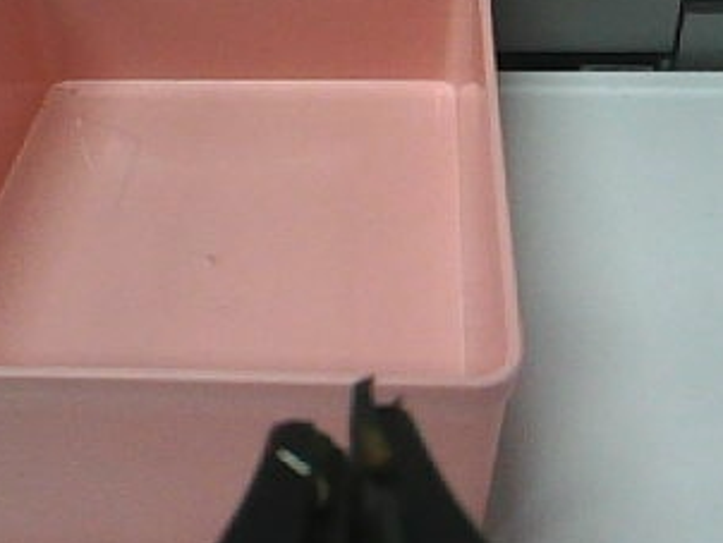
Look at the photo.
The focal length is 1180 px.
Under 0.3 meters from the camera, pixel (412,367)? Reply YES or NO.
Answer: NO
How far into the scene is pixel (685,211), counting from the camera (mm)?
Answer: around 539 millimeters
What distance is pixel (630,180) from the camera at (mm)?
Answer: around 556 millimeters
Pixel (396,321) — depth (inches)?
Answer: around 19.1 inches
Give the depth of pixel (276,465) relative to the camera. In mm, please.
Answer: around 102 millimeters
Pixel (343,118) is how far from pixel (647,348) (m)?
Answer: around 0.201 meters
